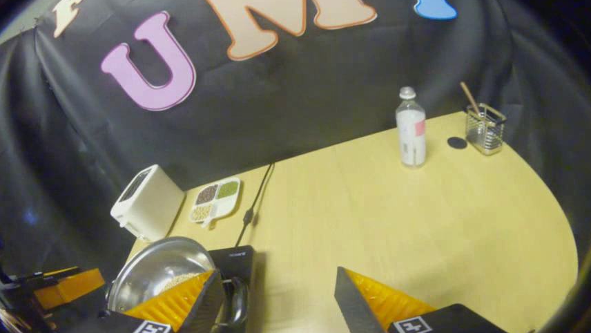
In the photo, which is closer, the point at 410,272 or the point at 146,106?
the point at 410,272

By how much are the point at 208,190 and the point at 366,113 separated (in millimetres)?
531

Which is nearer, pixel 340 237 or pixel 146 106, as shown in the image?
pixel 340 237

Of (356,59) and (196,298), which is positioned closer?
(196,298)

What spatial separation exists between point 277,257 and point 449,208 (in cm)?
34.8

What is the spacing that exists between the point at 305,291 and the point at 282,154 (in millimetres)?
439

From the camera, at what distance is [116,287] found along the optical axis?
0.24m

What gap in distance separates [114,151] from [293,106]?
2.139ft

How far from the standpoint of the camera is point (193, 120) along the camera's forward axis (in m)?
0.56

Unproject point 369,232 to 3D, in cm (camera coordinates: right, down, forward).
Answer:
(13.5, 13.1, 36.9)

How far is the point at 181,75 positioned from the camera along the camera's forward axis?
0.47m

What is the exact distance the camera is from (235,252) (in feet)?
1.19

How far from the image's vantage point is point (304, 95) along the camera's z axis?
52.7 cm

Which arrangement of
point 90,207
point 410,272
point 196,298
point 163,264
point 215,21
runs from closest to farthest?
point 196,298, point 410,272, point 163,264, point 215,21, point 90,207

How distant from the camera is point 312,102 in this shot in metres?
0.54

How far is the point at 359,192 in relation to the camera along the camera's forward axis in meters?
0.46

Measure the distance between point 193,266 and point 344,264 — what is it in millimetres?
258

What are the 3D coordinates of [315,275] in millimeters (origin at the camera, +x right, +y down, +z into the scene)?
(37, 207, 334)

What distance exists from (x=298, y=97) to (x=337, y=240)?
0.39m

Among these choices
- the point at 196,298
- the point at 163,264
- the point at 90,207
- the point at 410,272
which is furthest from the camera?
the point at 90,207

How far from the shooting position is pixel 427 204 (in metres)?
0.37

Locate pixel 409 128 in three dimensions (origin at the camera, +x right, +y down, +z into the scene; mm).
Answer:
(227, -88, 395)

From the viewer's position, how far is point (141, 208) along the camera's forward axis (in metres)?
0.48
